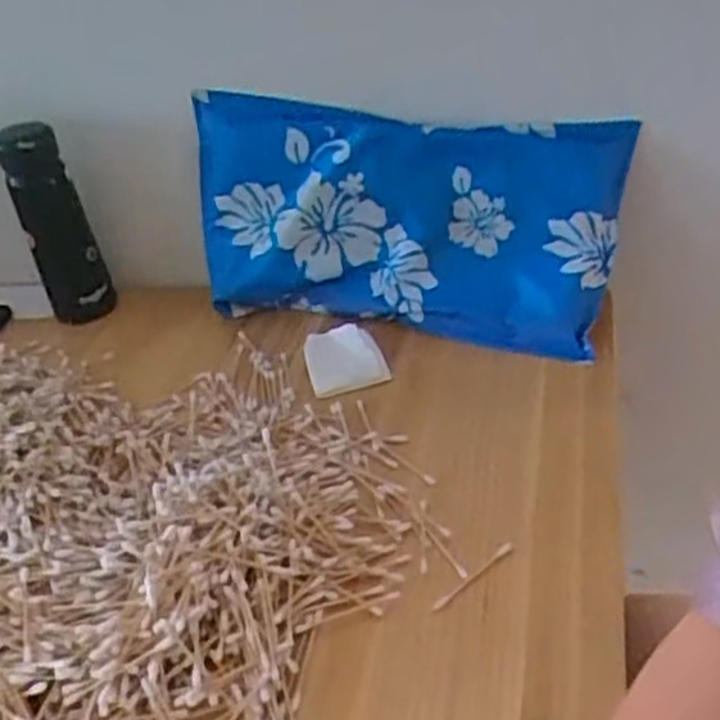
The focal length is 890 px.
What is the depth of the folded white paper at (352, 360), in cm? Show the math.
Edge pixels: (307, 370), (381, 349)
Real size: about 6.4 cm
Apparent size = sqrt((381 - 307)^2 + (370 - 349)^2) = 77 px
Distance = focal length * real size / apparent size = 890 * 6.4 / 77 = 74.0 cm
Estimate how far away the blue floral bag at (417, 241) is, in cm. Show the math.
Edge pixels: (200, 213), (618, 241)
Real size: about 35.6 cm
Apparent size = sqrt((618 - 200)^2 + (241 - 213)^2) = 419 px
Distance = focal length * real size / apparent size = 890 * 35.6 / 419 = 75.6 cm
